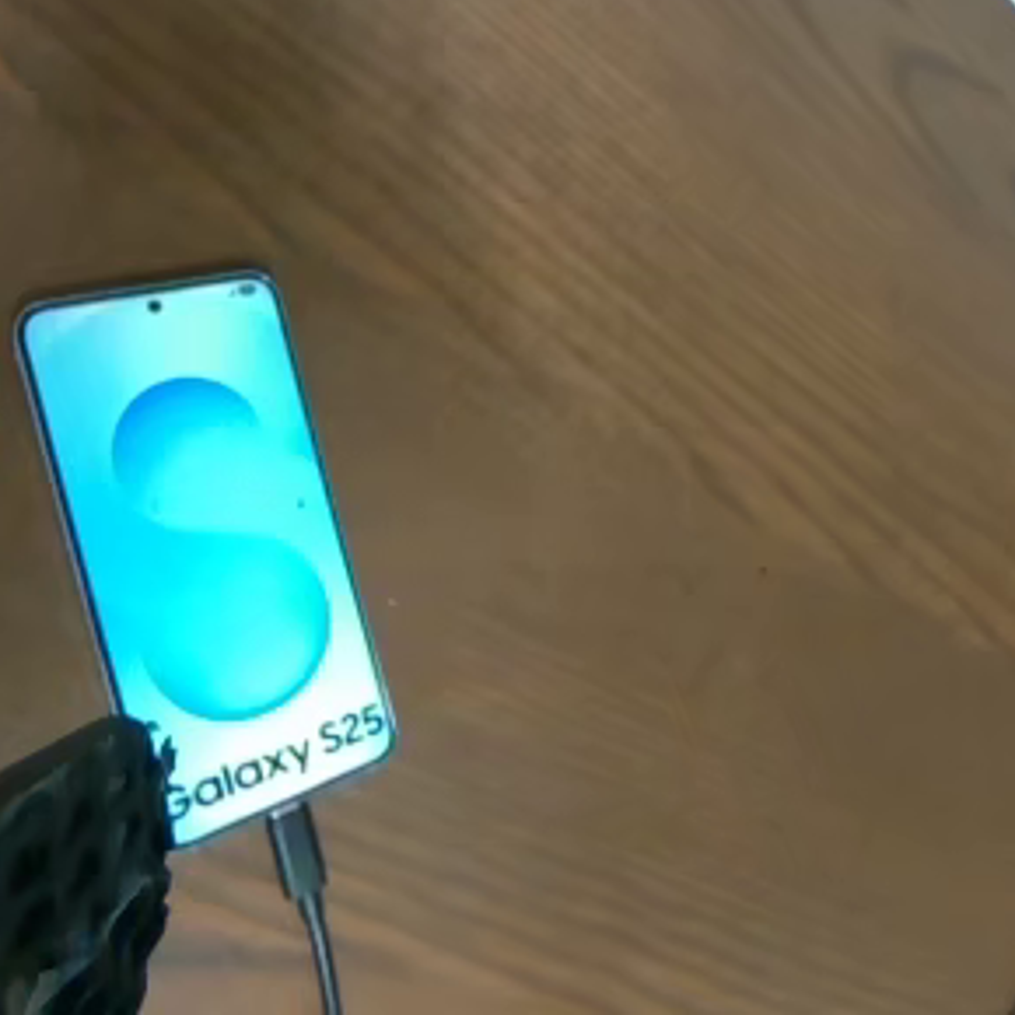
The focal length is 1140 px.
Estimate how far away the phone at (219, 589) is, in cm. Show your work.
Physical size ≈ 14.6 cm
Edges: (137, 288), (279, 808)
Apparent size = √((279 − 137)² + (808 − 288)²) = 539 px
Distance = focal length × physical size / apparent size = 1140 × 14.6 / 539 = 30.9 cm
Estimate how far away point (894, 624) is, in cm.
48.7
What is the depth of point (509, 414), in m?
0.382
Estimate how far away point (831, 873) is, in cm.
44.0
